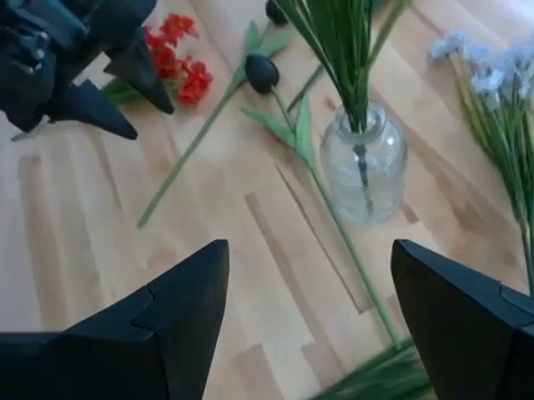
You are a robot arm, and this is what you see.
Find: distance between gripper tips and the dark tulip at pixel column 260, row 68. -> Around 32.9 centimeters.
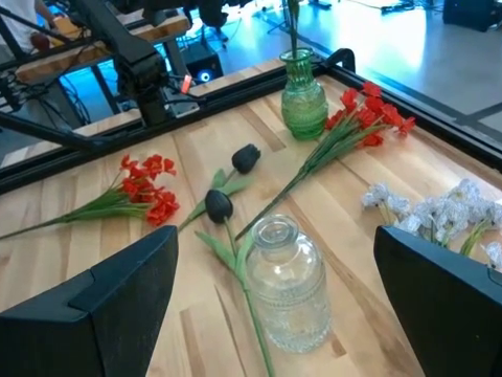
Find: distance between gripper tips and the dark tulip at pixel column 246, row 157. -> Around 40.1 centimeters.
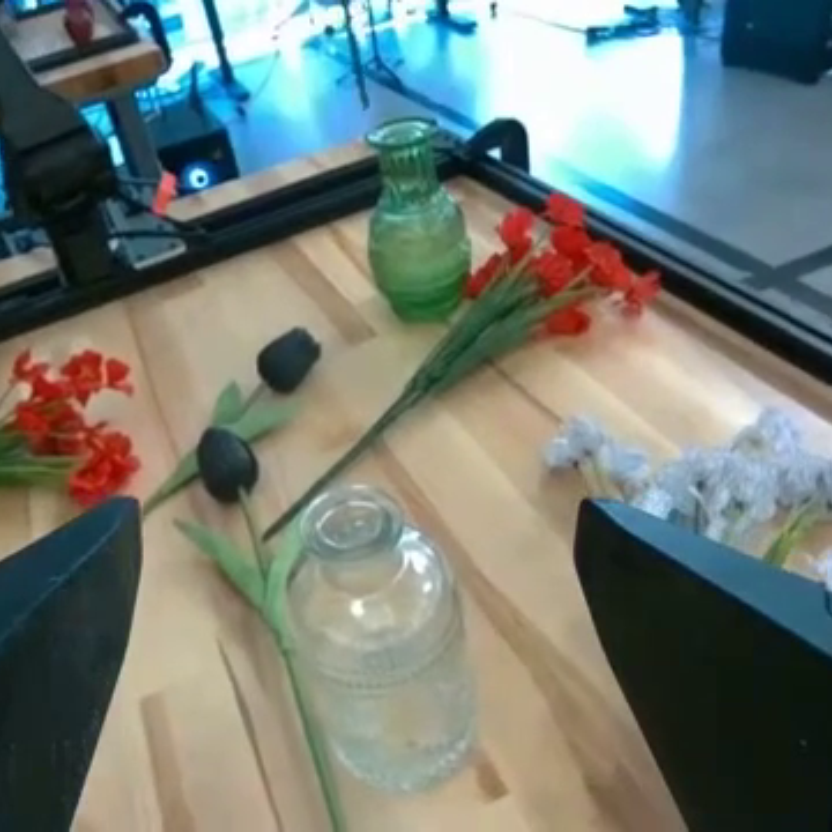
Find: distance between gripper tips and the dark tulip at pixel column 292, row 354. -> Around 40.2 centimeters.
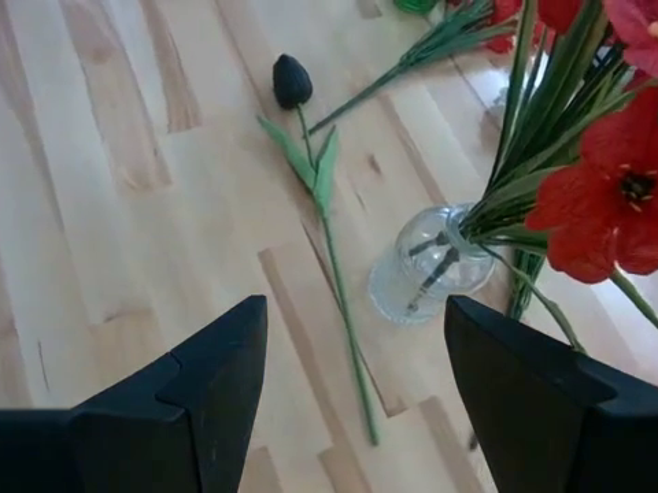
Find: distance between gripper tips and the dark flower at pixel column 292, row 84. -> Around 32.7 centimeters.
